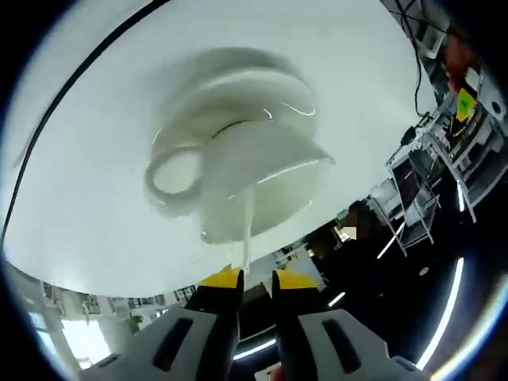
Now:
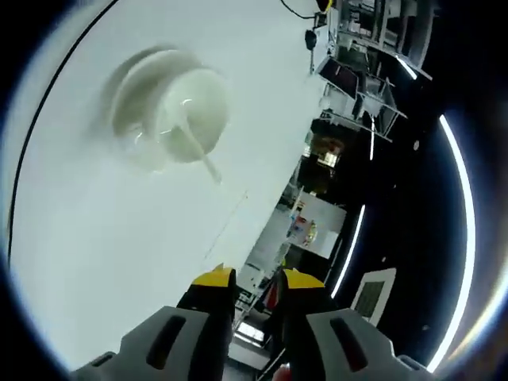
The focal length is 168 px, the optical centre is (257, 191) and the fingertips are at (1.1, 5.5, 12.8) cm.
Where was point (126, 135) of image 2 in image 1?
[170, 148]
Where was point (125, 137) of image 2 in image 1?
[167, 150]
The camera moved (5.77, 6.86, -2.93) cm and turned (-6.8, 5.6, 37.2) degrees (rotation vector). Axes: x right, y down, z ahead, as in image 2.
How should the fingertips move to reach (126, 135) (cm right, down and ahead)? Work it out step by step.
Same point in image 1: (170, 148)
Lens distortion: too large to triangulate
Estimated depth ≈ 13.7 cm
Right of the camera ≈ -14.6 cm
Down from the camera ≈ -6.3 cm
From the fingertips = (right, down, depth) − fingertips = (-14.6, -6.3, 13.7) − (1.1, 5.5, 12.8) = (-15.7, -11.8, 0.9) cm
Between the fingers? no
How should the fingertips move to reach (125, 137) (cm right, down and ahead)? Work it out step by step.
Same point in image 1: (167, 150)
Lens distortion: too large to triangulate
Estimated depth ≈ 13.8 cm
Right of the camera ≈ -14.8 cm
Down from the camera ≈ -6.1 cm
From the fingertips = (right, down, depth) − fingertips = (-14.8, -6.1, 13.8) − (1.1, 5.5, 12.8) = (-15.9, -11.6, 1.0) cm
Between the fingers? no
